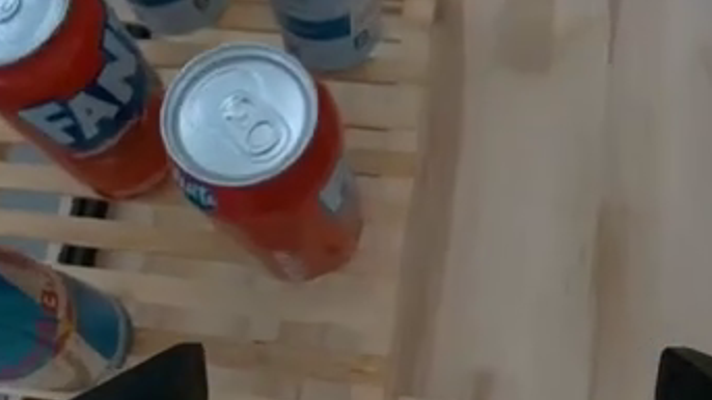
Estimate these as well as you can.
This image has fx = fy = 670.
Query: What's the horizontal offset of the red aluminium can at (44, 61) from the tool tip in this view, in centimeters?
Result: It comes to 13.7 cm left.
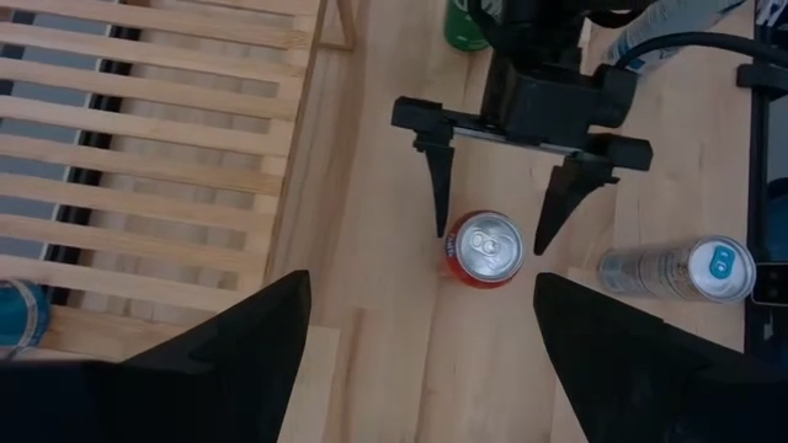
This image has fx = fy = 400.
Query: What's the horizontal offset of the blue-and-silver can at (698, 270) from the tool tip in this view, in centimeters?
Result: It comes to 21.9 cm right.
